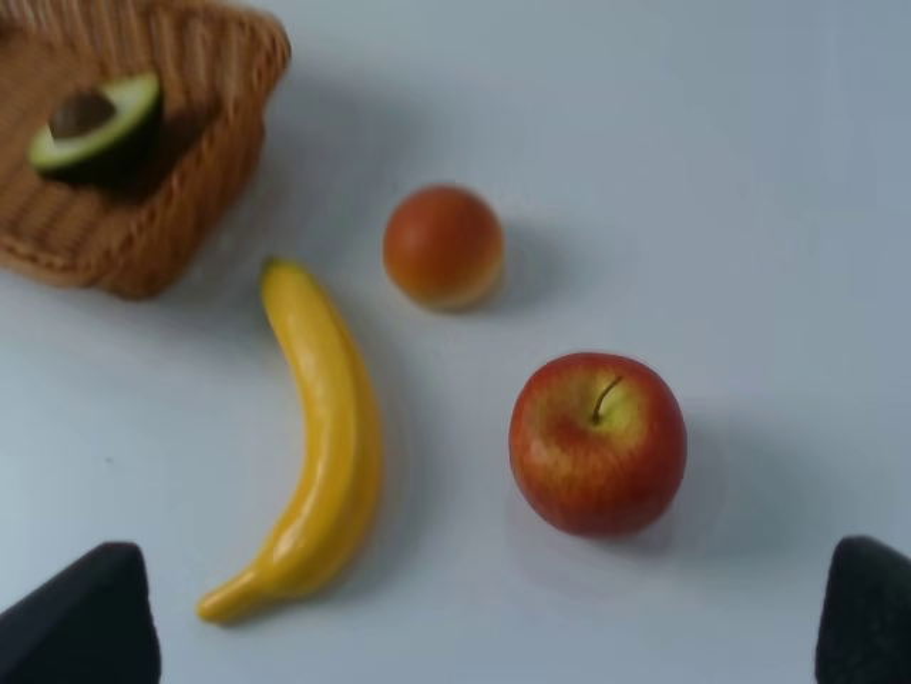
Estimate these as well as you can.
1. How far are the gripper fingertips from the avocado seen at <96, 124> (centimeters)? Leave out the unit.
43.6
